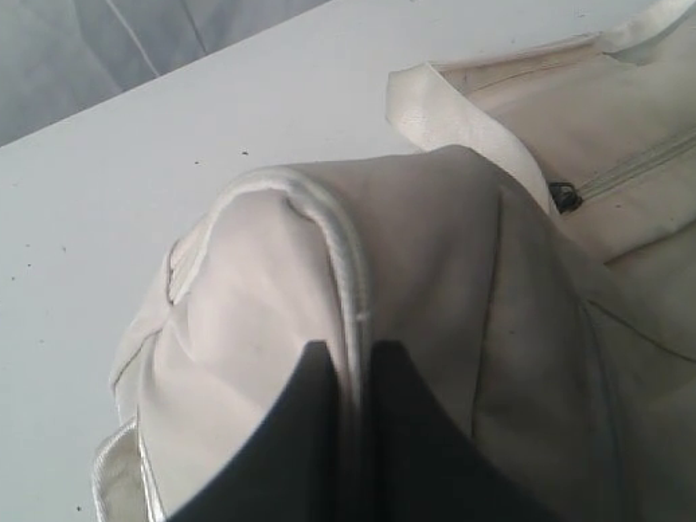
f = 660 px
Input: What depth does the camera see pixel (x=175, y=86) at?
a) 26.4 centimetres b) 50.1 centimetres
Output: b)
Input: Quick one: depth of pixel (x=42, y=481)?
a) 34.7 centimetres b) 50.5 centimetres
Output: a)
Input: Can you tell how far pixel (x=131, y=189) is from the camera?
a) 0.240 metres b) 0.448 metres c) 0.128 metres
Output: b)
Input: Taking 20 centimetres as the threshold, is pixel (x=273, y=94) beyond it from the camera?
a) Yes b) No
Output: a)
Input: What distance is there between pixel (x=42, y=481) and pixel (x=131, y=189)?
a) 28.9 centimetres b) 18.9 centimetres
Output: b)
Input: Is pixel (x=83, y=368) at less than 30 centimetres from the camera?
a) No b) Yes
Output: a)
